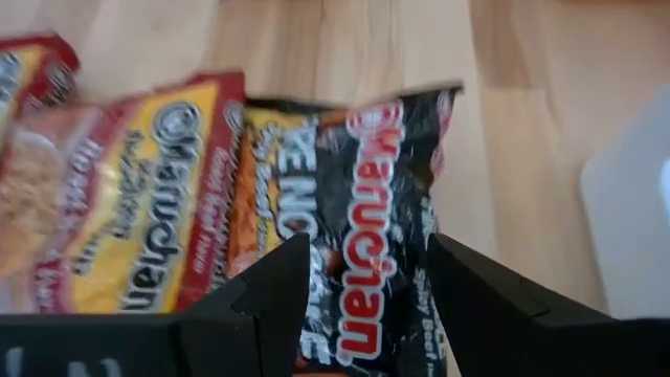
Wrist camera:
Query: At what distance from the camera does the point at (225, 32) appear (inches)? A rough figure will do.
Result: I'd say 9 inches.
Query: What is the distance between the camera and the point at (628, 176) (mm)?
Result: Close to 136 millimeters.
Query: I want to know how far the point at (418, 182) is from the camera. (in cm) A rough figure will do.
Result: Somewhere near 12 centimeters.
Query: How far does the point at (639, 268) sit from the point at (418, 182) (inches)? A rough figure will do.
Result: ~4 inches
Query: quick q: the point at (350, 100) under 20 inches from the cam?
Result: Yep.
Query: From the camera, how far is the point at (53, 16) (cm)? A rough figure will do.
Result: Estimated at 25 centimeters.
